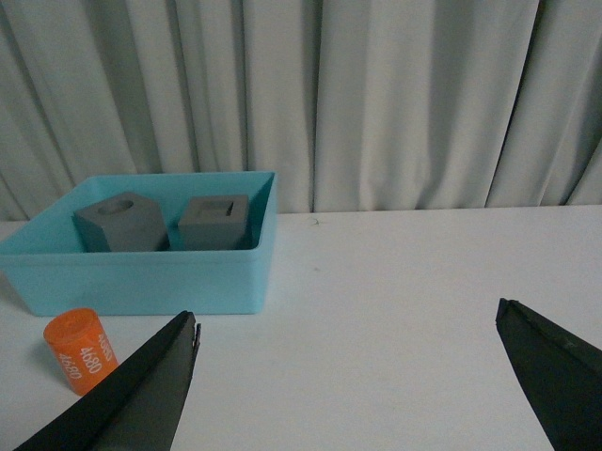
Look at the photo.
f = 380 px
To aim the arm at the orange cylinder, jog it 21.4 centimetres left and 20.1 centimetres down.
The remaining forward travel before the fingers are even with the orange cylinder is 16.6 centimetres.
